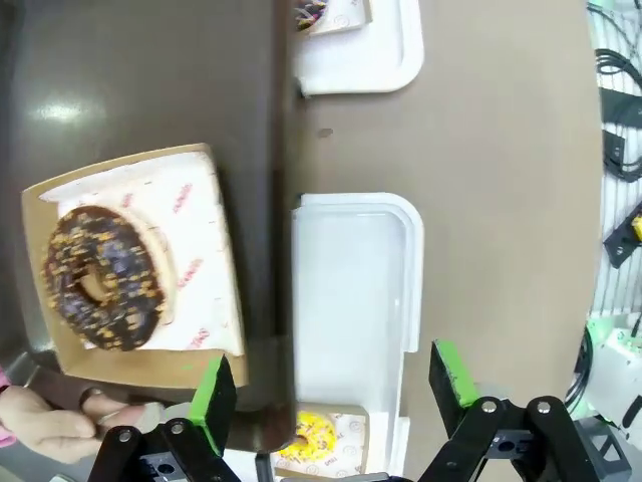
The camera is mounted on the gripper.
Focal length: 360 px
The camera depth at the surface at (486, 146) is 369 mm.
Taking the surface at (449, 123) as the reference, the surface at (334, 366) is farther away by 63 mm.
The distance between the lens and the surface at (558, 350) is 407 mm.
The surface at (372, 292) lies at roughly 409 mm from the camera.
The vector from the surface at (486, 146) to the surface at (372, 292) has a length of 212 mm.
The range from the camera to the surface at (382, 221) is 389 mm.
